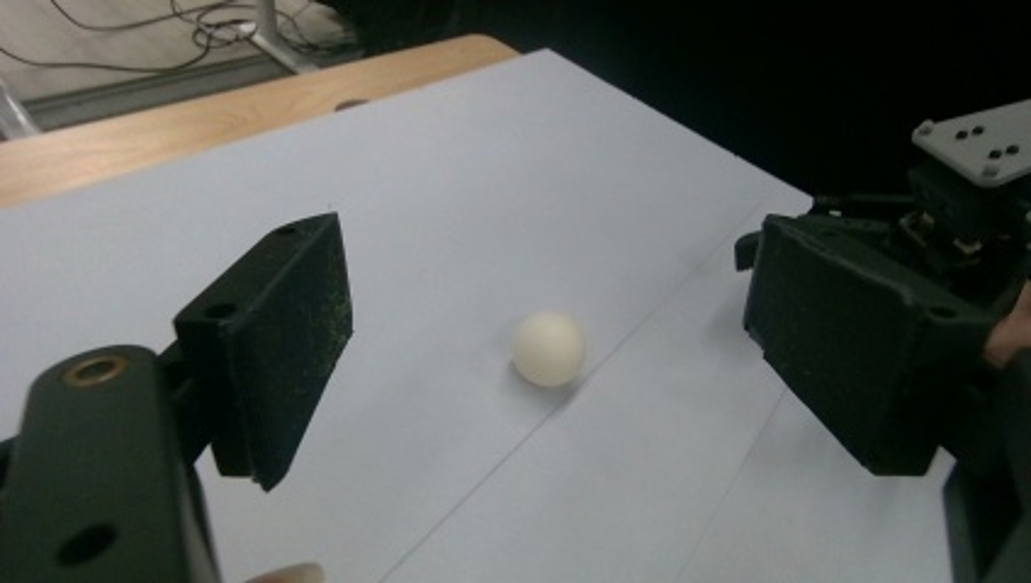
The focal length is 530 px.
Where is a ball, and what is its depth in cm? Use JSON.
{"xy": [548, 348], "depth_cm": 26.7}
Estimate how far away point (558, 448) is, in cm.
26.8
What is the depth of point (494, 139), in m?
0.46
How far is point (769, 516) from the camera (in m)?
0.27
